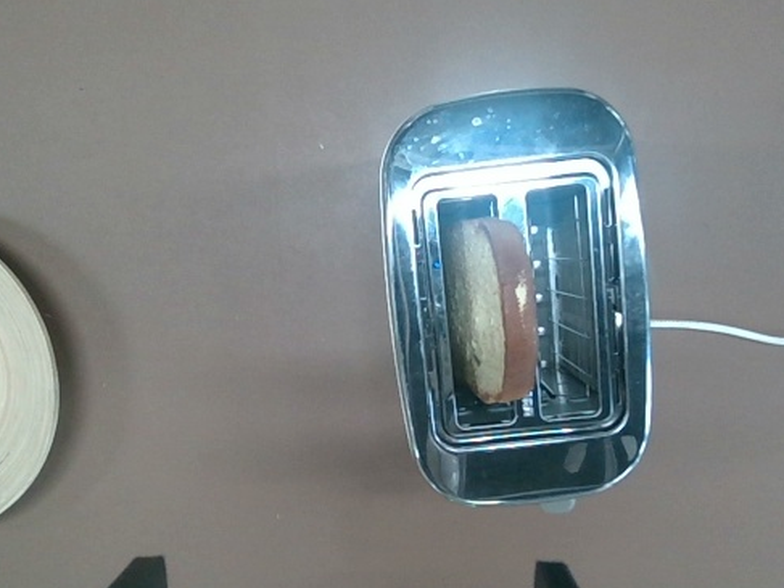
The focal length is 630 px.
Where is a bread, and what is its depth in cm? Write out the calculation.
Location: (488, 269)
Endpoints: (483, 218), (500, 402)
Size in the image = sqrt((500 - 483)**2 + (402 - 218)**2) = 185 px
Physical size ~ 10.1 cm
Distance from the camera = focal length * physical size / size in the image = 630 * 10.1 / 185 = 34.4 cm
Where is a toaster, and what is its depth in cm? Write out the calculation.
Location: (532, 160)
Endpoints: (503, 92), (531, 501)
Size in the image = sqrt((531 - 503)**2 + (501 - 92)**2) = 410 px
Physical size ~ 24.6 cm
Distance from the camera = focal length * physical size / size in the image = 630 * 24.6 / 410 = 37.8 cm
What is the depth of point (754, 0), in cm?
51.2
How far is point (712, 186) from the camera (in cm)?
53.4
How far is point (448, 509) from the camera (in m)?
0.582
